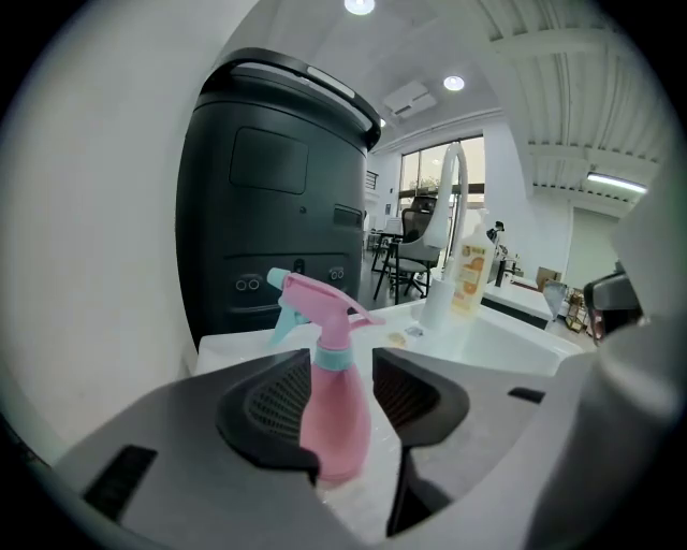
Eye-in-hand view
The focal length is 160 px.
quick check: the spot at (418, 243) or the spot at (273, 179) closer to cam?
=> the spot at (273, 179)
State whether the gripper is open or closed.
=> The gripper is open, with its fingers apart on either side of the pink bottle.
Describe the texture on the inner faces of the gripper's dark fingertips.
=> They are covered in a grid of small raised or dimpled marks.
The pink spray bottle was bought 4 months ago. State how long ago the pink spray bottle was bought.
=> 4 months ago
Could you figure out which of the spot at (248, 158) and the spot at (325, 373) is farther away?
=> the spot at (248, 158)
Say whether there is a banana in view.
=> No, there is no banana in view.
Which is further off, the spot at (395, 249) or the spot seen at (273, 204)?
=> the spot at (395, 249)
Which is further into the scene, the spot at (216, 173) or the spot at (292, 150)?
=> the spot at (292, 150)
